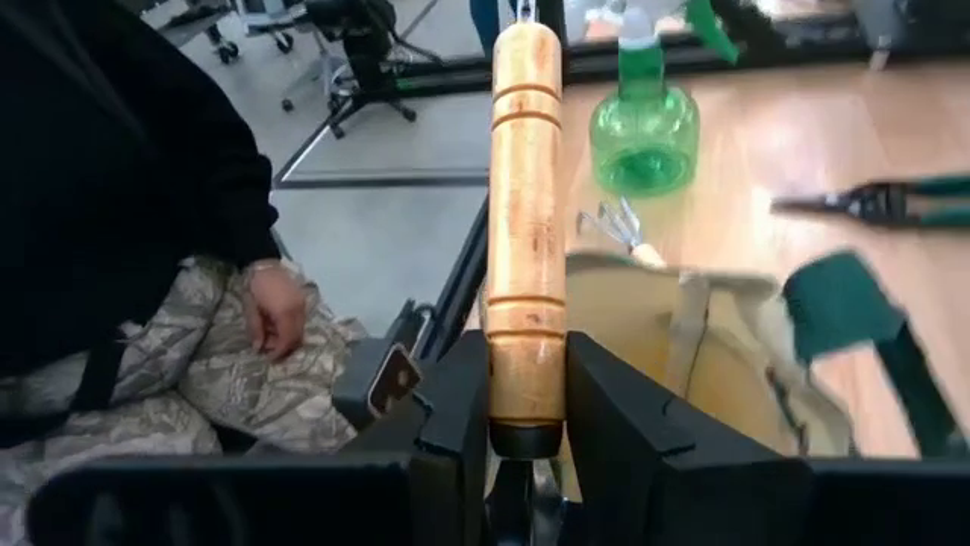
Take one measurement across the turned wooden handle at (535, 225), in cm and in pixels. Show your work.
Actual size ~ 1.7 cm
Endpoints: (490, 225), (564, 225)
Size in the image = 564 - 490 = 74 px
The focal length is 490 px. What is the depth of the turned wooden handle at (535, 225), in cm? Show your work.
Distance = focal length * actual size / size in the image = 490 * 1.7 / 74 = 11.3 cm
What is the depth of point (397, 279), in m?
1.672
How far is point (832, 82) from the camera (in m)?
0.450
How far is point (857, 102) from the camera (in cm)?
42.1
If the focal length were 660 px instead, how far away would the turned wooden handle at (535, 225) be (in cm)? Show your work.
Distance = focal length * actual size / size in the image = 660 * 1.7 / 74 = 15.2 cm
